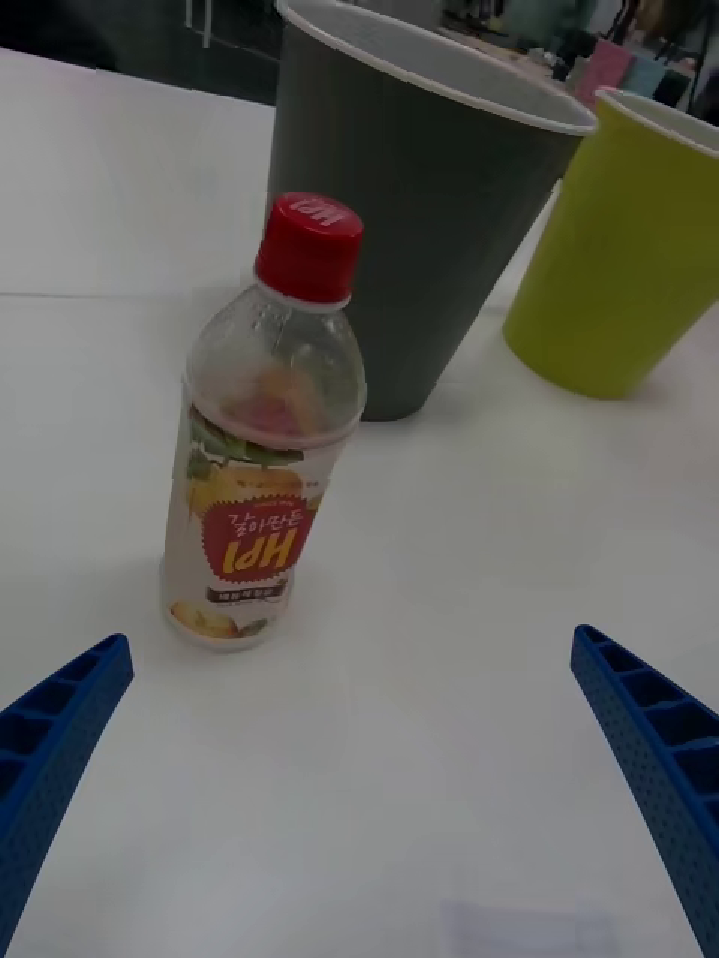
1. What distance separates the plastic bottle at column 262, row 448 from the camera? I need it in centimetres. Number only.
20.2
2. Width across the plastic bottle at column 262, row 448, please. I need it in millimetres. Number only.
61
